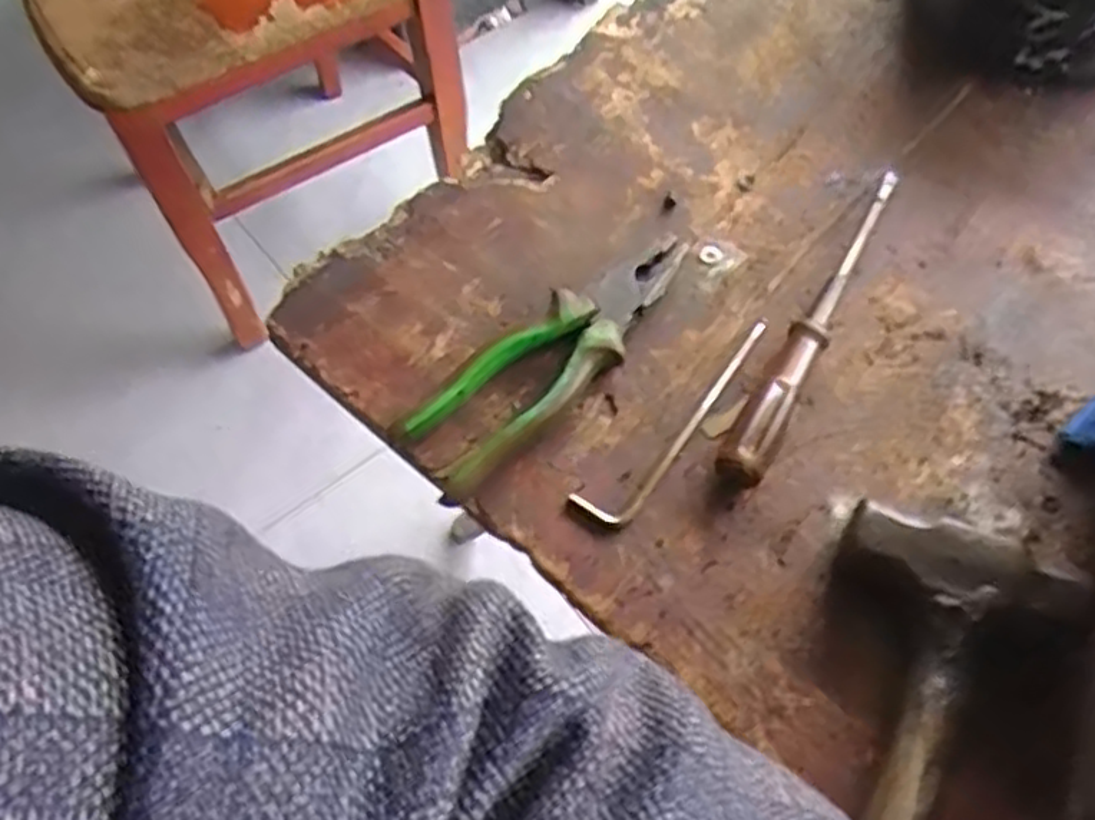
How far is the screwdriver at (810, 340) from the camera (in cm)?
48.8
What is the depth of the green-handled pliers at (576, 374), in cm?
48.5
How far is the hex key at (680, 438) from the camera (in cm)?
47.6
